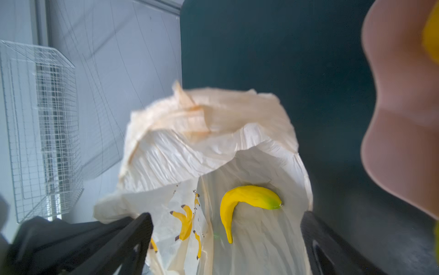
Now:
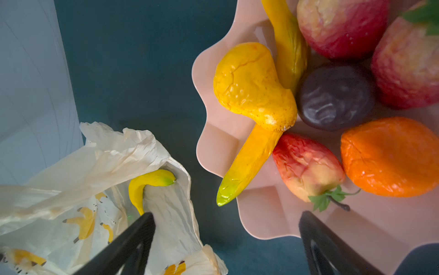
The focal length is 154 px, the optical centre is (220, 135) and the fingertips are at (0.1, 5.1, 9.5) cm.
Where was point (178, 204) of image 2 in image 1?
[280, 239]
